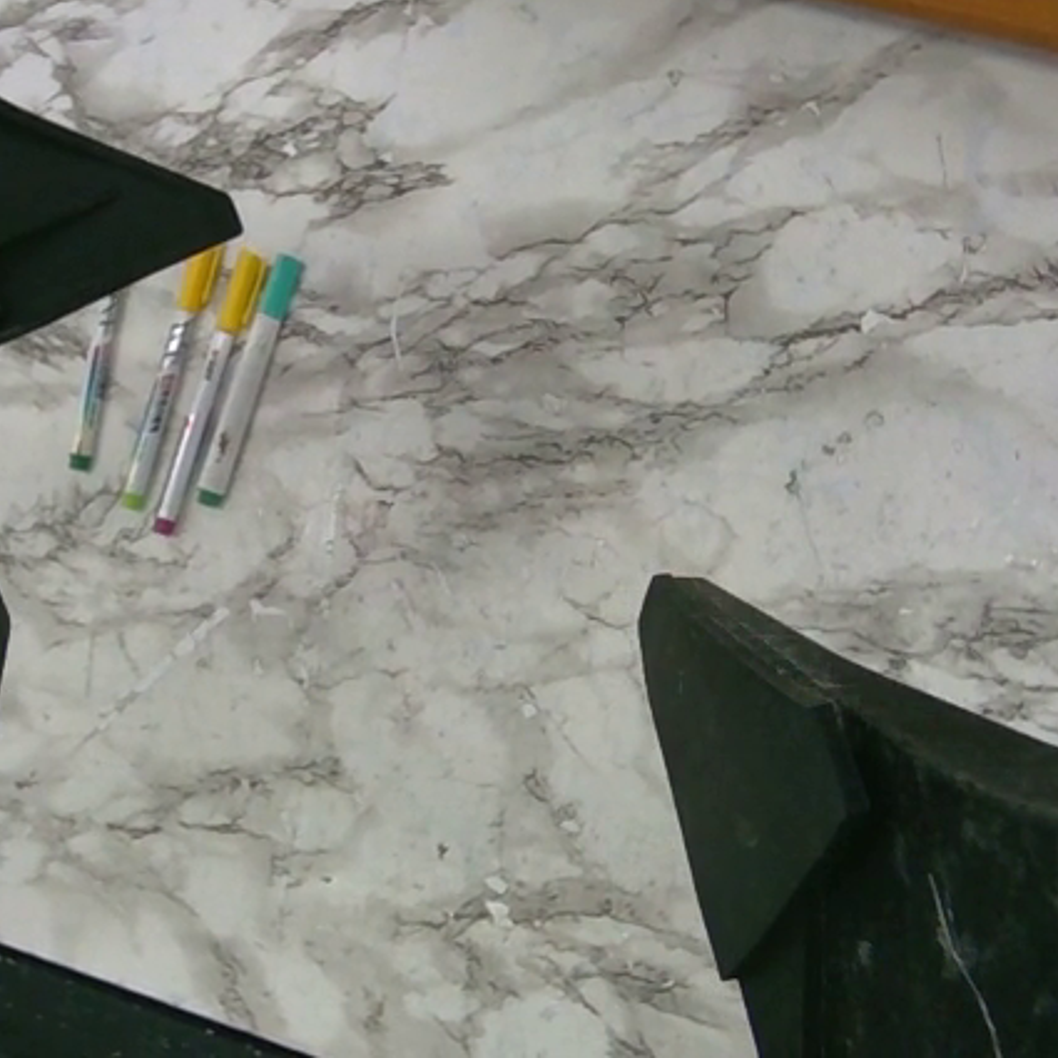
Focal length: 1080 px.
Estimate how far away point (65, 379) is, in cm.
56.4
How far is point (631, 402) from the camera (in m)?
0.429
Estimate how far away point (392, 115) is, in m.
0.505
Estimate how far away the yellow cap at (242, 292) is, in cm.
51.4
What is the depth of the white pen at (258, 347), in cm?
50.5
